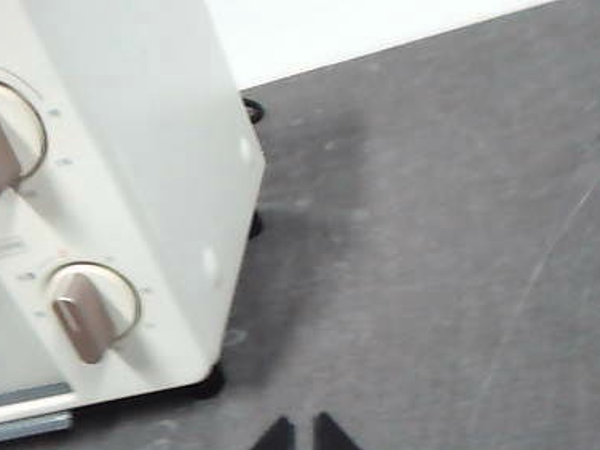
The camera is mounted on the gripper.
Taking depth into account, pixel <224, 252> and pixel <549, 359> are 6 in apart.
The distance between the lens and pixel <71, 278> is 11 in.
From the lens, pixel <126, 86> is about 11 in away.
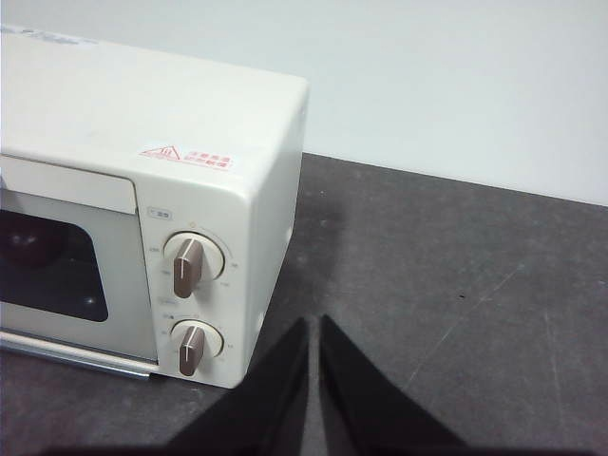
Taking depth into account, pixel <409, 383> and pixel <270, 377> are 13 in apart.
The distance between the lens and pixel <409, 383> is 15 in.
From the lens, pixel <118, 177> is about 9 in away.
